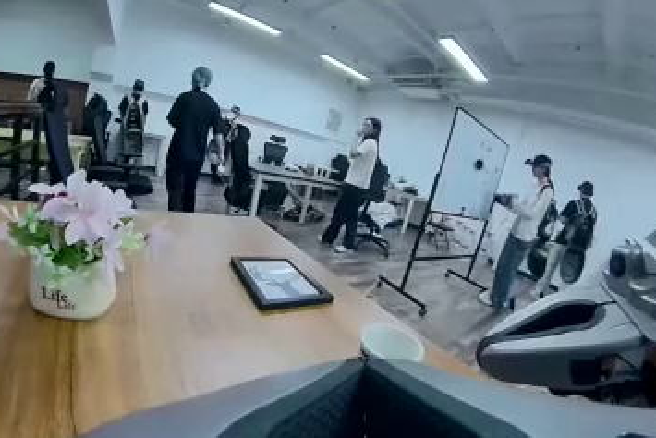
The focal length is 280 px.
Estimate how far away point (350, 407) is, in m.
0.091
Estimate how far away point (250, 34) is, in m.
4.751
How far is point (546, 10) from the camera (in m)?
2.660
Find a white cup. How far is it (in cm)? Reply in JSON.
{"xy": [390, 342], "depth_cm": 34.0}
